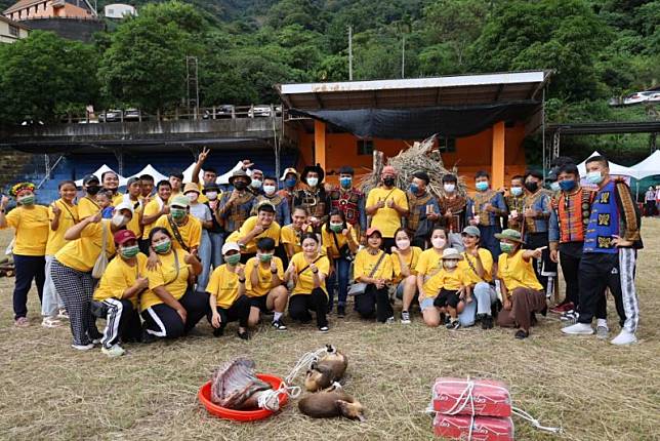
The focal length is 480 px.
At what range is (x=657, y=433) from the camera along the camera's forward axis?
2.91 meters

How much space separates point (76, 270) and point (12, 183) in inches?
979

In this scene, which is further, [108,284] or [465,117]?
[465,117]

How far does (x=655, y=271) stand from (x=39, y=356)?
9002mm

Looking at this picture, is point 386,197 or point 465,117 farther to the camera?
point 465,117

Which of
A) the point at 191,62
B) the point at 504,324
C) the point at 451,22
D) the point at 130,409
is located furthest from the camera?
the point at 451,22

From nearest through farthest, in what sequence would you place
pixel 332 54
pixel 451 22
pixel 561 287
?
pixel 561 287, pixel 451 22, pixel 332 54

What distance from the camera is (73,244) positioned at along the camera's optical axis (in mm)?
4645

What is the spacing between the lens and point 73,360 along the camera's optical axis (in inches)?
167

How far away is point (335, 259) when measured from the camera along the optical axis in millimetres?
6043

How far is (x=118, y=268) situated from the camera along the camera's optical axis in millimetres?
4484

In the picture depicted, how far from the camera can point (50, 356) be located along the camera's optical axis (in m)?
4.37

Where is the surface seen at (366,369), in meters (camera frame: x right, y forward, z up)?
(0.30, 3.96, -1.24)

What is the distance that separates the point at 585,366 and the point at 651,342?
1.09m

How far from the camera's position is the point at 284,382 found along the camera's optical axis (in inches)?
139

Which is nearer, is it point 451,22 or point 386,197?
point 386,197

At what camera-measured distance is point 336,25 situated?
57.2 meters

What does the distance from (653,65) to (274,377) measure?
1638 inches

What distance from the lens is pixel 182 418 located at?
3168 mm

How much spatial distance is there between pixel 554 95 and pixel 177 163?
20.4 metres

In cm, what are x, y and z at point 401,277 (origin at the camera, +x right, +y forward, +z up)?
(84, 565, -67)

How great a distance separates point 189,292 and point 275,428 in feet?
7.45

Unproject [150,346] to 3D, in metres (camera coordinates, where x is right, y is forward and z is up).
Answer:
(-1.74, 4.61, -1.21)
